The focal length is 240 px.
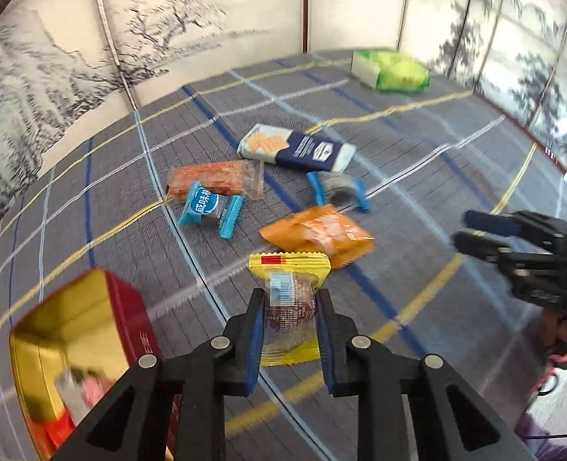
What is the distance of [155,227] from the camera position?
0.22m

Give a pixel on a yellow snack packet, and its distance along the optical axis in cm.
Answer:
(289, 294), 11.2 cm

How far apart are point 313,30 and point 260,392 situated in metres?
0.81

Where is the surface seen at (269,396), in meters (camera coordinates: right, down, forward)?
(-0.011, 0.117, 0.143)

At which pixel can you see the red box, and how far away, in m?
(127, 314), 0.141 m

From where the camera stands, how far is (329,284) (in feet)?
0.61

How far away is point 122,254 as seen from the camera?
8.11 inches

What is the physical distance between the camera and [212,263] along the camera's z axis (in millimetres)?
200

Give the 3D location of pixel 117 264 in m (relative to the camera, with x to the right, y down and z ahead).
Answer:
(-0.166, 0.033, 0.200)

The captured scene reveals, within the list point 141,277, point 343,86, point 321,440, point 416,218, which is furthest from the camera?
point 343,86

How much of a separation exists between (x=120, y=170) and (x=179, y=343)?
0.824 feet

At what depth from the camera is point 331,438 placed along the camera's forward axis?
123mm

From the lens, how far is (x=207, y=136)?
0.970 feet

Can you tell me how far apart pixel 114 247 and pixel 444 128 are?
0.48m

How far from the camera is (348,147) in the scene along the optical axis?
0.838 feet

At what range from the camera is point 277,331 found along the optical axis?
4.42 inches

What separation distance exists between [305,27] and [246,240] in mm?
672

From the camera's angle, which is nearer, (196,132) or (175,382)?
(175,382)

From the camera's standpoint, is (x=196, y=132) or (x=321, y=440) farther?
(x=196, y=132)
